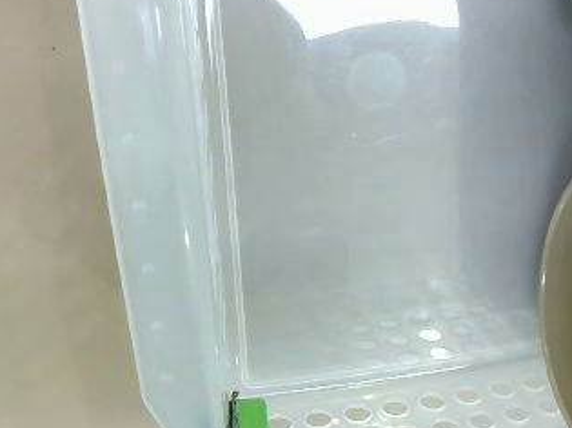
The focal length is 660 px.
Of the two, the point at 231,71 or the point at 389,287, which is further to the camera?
the point at 389,287

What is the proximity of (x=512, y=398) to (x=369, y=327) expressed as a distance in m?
0.051

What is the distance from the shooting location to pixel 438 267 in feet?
0.645

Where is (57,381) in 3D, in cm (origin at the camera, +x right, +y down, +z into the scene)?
(-7.0, 5.2, 19.1)

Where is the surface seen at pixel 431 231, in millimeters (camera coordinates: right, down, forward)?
(43, 5, 191)

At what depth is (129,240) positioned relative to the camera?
0.293ft

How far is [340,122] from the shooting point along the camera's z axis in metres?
0.173

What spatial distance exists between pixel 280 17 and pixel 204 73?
2.4 cm

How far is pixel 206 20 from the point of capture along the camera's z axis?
0.157m

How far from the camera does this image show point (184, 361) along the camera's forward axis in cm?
9.9

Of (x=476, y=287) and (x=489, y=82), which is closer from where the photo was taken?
(x=489, y=82)

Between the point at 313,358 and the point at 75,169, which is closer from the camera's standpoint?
the point at 75,169

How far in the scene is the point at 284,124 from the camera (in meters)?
0.171

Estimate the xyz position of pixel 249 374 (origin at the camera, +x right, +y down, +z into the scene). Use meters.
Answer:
(-0.011, 0.050, 0.199)

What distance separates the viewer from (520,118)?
0.182 m

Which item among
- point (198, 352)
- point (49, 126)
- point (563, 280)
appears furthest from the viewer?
point (563, 280)

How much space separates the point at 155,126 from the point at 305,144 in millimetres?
91

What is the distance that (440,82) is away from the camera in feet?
0.571

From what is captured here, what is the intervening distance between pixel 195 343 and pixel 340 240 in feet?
0.308

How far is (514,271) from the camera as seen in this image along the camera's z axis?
0.660 ft

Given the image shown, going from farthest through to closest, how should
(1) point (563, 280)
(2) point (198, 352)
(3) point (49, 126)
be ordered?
(1) point (563, 280) > (3) point (49, 126) > (2) point (198, 352)
